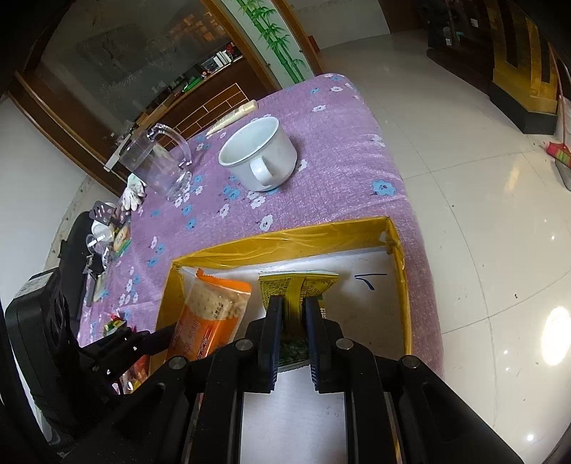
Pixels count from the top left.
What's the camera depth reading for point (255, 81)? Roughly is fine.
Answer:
84 centimetres.
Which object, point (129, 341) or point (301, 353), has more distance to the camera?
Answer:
Point (129, 341).
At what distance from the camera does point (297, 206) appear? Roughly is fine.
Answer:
23 centimetres.
